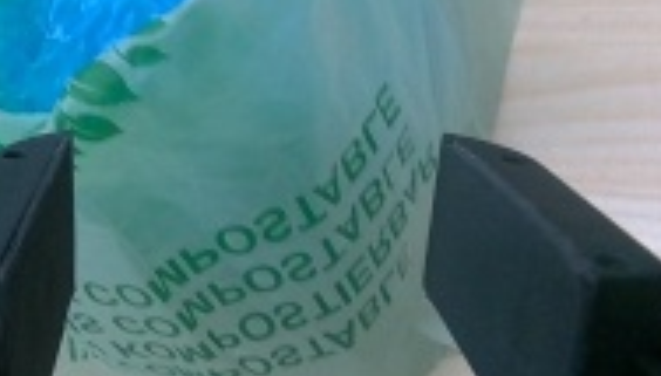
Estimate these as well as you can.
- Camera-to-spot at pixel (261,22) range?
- 127 millimeters.
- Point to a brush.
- I'd need a view that shows the brush, and this one doesn't.
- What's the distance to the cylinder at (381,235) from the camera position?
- I'd need a view that shows the cylinder, and this one doesn't.
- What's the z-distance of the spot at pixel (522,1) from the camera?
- 278 millimeters.
